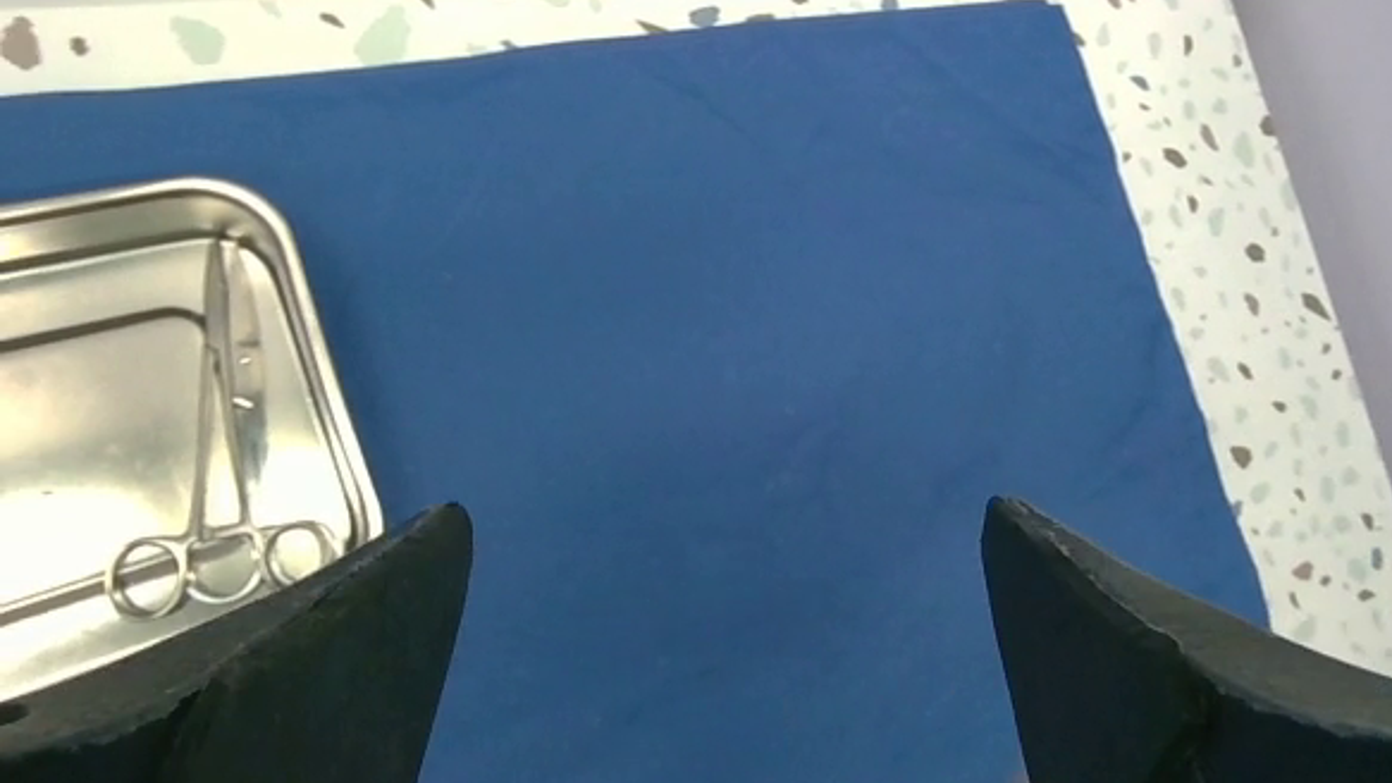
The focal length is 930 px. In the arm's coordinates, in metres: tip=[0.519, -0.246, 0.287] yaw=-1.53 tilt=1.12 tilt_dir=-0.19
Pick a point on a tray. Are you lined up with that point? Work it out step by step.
Tray: pixel (120, 397)
Going straight down, the gripper lands at: (475, 551)
Gap right in the picture: about -0.129 m
Gap up in the picture: about 0.053 m
Picture right, in the arm's axes = (cos(yaw), sin(yaw)) = (cos(-1.53), sin(-1.53)) = (0.041, -0.999)
Picture up, in the arm's axes = (-sin(yaw), cos(yaw)) = (0.999, 0.041)
Move = gap right * picture right + gap up * picture up = -0.129 * (0.041, -0.999) + 0.053 * (0.999, 0.041) = (0.048, 0.131) m
Target = tip + move = (0.519, -0.246) + (0.048, 0.131) = (0.567, -0.115) m
Distance to move = sqrt(0.048^2 + 0.131^2) = 0.140 m
Lined up (within 0.02 m)? 0.140 >= 0.02, so no
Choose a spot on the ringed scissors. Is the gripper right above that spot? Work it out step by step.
Ringed scissors: pixel (230, 344)
Going straight down, the gripper lands at: (475, 551)
Gap right in the picture: about -0.097 m
Gap up in the picture: about 0.076 m
Picture right, in the arm's axes = (cos(yaw), sin(yaw)) = (cos(-1.53), sin(-1.53)) = (0.041, -0.999)
Picture up, in the arm's axes = (-sin(yaw), cos(yaw)) = (0.999, 0.041)
Move = gap right * picture right + gap up * picture up = -0.097 * (0.041, -0.999) + 0.076 * (0.999, 0.041) = (0.072, 0.100) m
Target = tip + move = (0.519, -0.246) + (0.072, 0.100) = (0.591, -0.146) m
Distance to move = sqrt(0.072^2 + 0.100^2) = 0.123 m
Lined up (within 0.02 m)? 0.123 >= 0.02, so no
